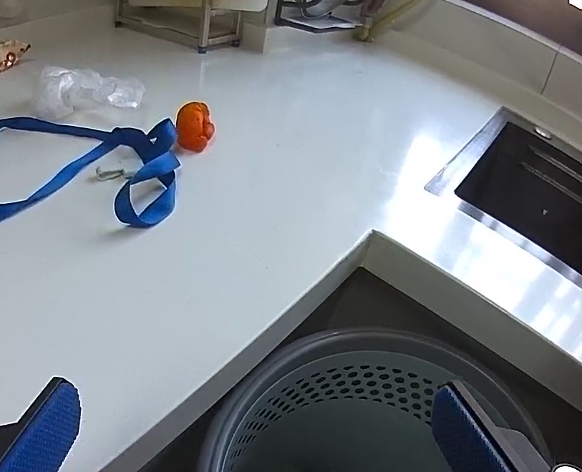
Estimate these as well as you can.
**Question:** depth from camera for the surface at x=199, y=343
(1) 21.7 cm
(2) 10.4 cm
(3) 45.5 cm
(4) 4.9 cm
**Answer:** 1

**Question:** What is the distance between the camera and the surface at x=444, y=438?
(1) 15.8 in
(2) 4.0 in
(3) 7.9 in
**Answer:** 2

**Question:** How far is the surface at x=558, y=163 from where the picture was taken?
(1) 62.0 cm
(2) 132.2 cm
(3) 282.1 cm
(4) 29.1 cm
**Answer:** 1

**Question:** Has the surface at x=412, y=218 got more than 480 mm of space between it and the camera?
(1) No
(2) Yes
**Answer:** 1

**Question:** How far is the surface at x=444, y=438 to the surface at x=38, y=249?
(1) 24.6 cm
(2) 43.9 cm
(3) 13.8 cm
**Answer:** 1

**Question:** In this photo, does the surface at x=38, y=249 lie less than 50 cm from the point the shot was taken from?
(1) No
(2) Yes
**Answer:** 2

